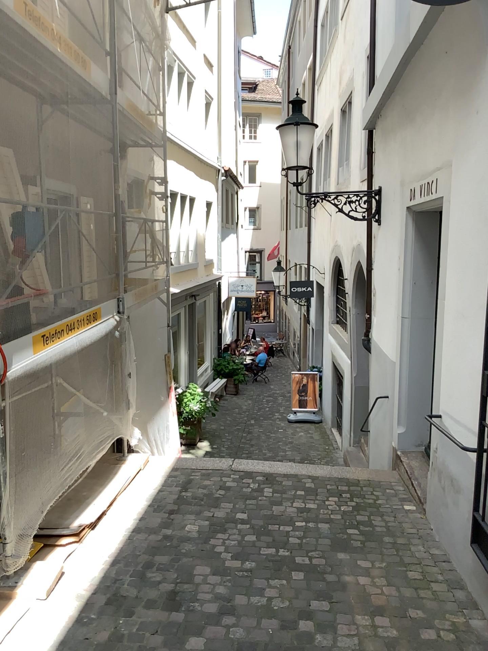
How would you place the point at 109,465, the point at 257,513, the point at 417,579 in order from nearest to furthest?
the point at 417,579, the point at 257,513, the point at 109,465

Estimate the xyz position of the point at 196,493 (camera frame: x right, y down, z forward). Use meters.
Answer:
(-0.43, 1.47, 4.69)

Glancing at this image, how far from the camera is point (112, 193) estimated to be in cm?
486

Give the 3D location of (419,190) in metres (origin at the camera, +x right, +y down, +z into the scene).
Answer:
(1.39, -1.06, 4.34)

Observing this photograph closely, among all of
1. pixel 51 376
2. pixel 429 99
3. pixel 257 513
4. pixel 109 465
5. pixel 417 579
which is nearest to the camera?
pixel 417 579

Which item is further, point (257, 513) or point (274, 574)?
point (257, 513)

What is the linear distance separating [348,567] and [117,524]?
5.50 feet

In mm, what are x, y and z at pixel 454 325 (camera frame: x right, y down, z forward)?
(1346, 12, 3479)

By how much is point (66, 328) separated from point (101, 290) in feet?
2.77

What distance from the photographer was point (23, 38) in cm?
311

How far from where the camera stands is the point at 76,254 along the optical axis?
4.04 meters

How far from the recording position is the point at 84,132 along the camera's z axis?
4129 mm

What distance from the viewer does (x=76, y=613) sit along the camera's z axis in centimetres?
278

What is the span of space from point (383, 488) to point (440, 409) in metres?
1.42

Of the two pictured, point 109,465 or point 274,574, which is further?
point 109,465

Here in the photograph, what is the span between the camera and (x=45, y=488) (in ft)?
11.0

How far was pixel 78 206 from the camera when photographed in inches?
160

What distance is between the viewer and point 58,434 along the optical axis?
142 inches

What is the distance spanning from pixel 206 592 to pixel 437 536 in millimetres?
1682

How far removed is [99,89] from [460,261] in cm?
322

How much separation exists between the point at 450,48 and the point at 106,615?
3767mm

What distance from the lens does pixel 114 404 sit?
4.88 m
